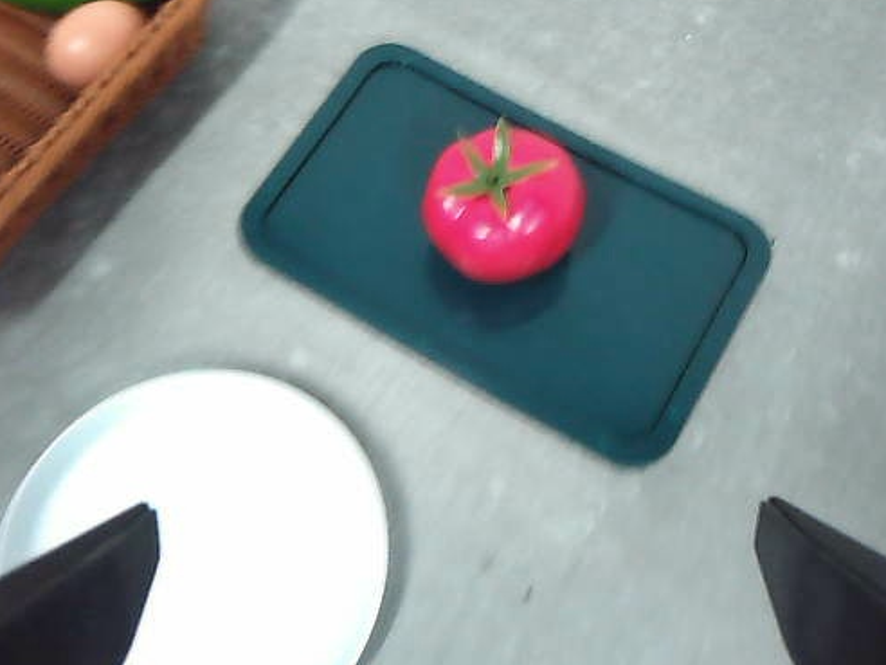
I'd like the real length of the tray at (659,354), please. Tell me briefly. Looks like 26.5 cm.
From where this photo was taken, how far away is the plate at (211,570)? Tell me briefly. Maybe 39.7 cm.
